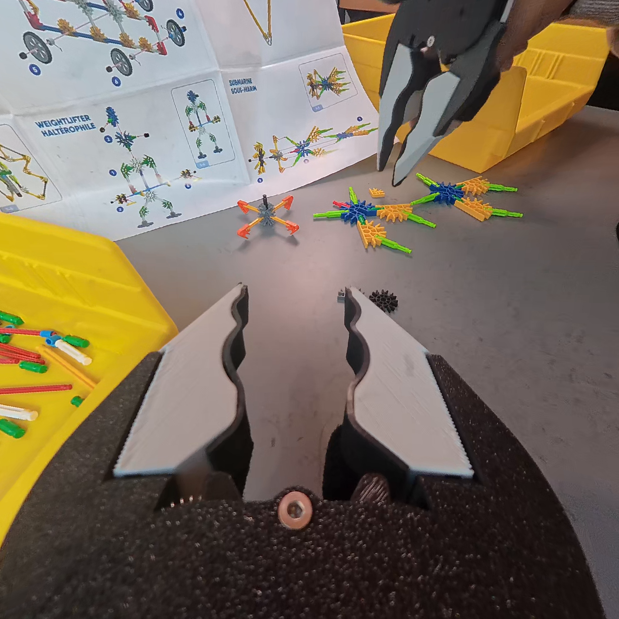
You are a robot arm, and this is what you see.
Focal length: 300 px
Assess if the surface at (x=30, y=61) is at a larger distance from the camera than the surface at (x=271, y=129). no
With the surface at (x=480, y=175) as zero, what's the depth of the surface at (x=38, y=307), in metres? -0.172 m
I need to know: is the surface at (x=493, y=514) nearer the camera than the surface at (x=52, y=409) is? yes
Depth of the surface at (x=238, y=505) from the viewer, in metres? 0.051 m
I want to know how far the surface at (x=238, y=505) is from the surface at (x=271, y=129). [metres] 0.406 m
